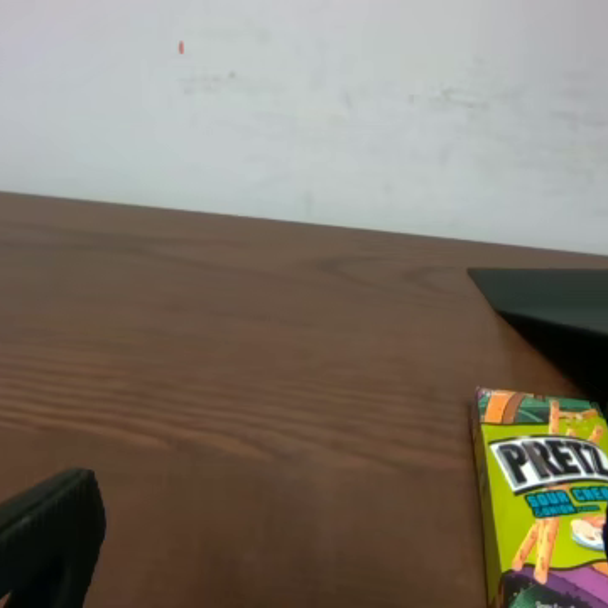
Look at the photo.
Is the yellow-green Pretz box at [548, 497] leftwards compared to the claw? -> no
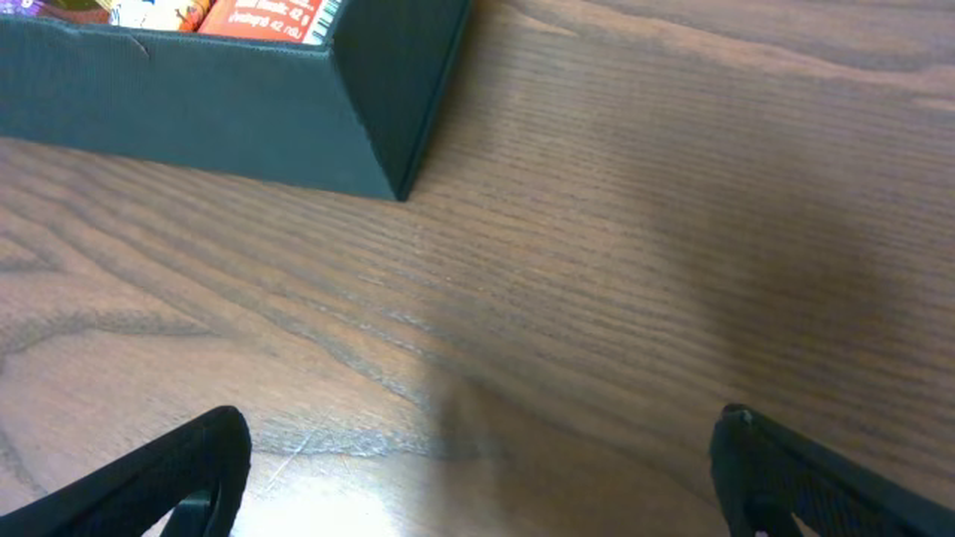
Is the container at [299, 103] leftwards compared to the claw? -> yes
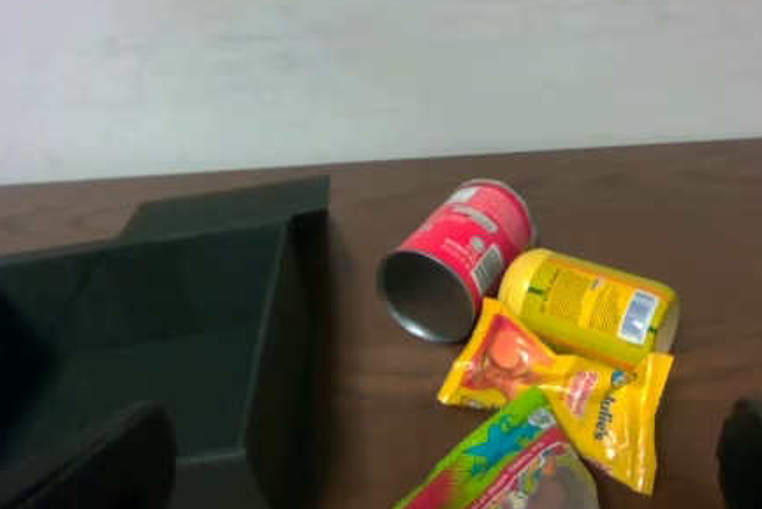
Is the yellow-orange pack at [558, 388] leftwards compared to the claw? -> no
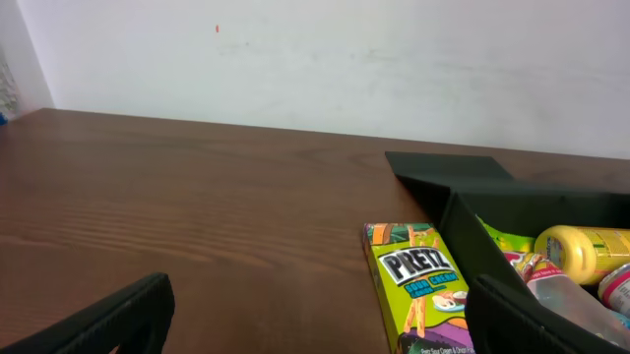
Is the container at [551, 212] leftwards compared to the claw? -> no
